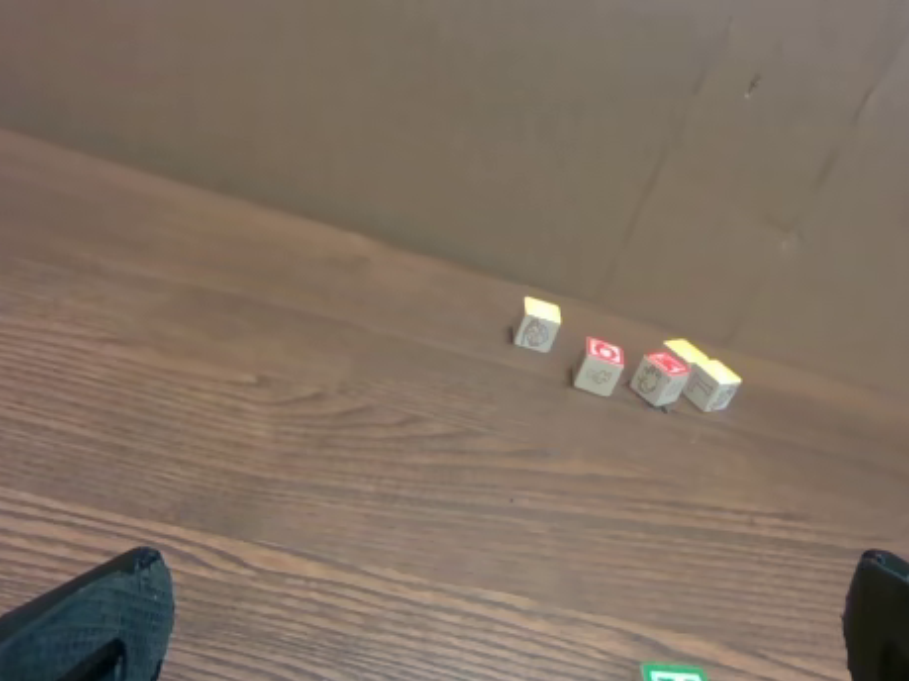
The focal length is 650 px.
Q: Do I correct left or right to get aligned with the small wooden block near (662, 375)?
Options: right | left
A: right
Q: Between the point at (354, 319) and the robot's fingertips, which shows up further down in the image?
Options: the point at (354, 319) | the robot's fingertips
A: the robot's fingertips
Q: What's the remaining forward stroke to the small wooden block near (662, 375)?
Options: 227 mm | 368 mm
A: 368 mm
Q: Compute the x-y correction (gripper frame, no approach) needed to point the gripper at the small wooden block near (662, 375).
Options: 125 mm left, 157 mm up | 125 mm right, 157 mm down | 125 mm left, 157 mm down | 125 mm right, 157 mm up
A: 125 mm right, 157 mm down
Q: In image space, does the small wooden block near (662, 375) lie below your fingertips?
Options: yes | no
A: no
